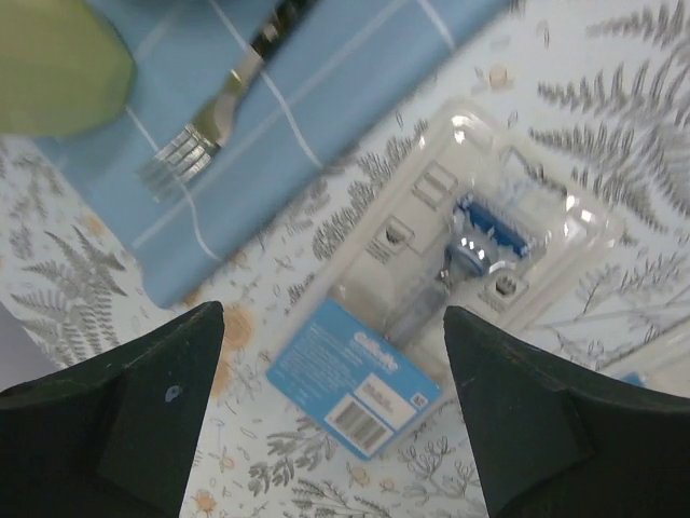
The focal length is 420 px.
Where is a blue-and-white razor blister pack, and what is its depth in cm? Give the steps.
Pixel: (475, 227)
Edges: (317, 422), (542, 158)
Span in pixels = √((542 − 317)² + (422 − 158)²) = 347 px
True span ≈ 18.6 cm
Distance from the camera = focal length × true span ÷ span in pixels = 420 × 18.6 ÷ 347 = 22.5 cm
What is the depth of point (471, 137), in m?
0.21
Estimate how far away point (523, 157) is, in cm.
20.2
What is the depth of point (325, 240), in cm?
24.2
